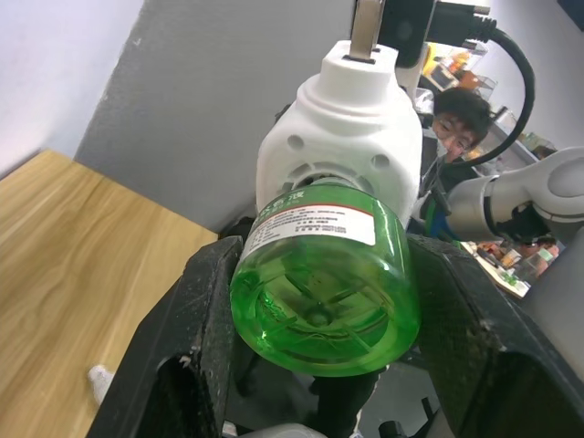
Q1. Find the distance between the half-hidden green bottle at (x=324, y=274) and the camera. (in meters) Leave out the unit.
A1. 0.077

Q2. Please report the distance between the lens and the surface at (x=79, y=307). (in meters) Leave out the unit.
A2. 0.367

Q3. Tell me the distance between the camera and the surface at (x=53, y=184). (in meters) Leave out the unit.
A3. 0.477

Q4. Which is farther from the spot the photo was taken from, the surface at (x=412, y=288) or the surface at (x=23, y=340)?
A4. surface at (x=23, y=340)

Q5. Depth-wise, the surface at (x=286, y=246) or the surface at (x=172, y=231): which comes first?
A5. surface at (x=286, y=246)

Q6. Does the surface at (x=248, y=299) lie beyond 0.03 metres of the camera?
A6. yes

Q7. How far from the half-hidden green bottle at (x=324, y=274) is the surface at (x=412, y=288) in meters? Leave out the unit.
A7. 0.020

